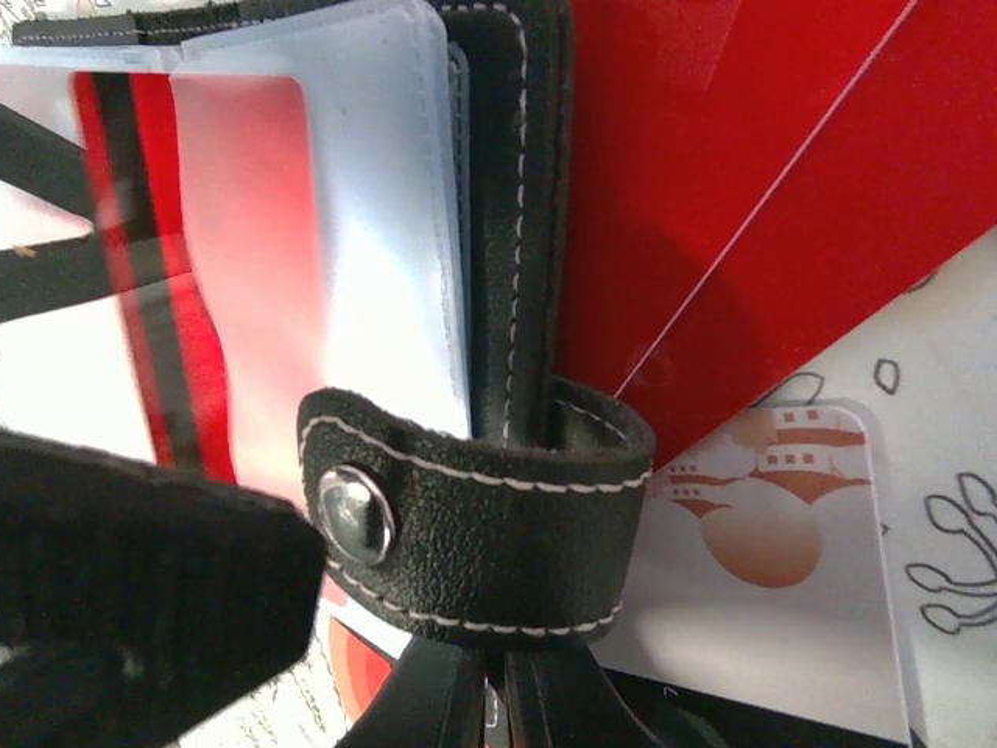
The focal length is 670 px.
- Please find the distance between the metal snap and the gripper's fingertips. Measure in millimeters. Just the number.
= 42
